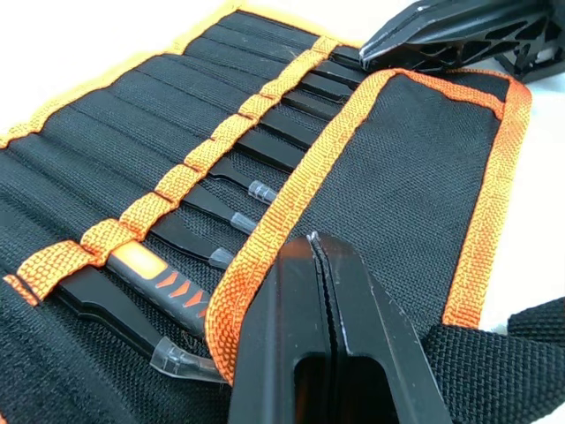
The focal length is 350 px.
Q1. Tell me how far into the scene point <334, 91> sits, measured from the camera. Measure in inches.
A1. Approximately 6 inches

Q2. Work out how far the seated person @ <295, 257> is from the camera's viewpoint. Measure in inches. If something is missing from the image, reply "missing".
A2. missing

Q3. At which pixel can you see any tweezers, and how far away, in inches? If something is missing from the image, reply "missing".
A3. <232, 220>, 4 inches

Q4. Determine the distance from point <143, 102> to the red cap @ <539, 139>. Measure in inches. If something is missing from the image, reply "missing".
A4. missing

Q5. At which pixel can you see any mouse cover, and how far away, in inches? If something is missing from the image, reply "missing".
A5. missing

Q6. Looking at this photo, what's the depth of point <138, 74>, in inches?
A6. Approximately 6 inches

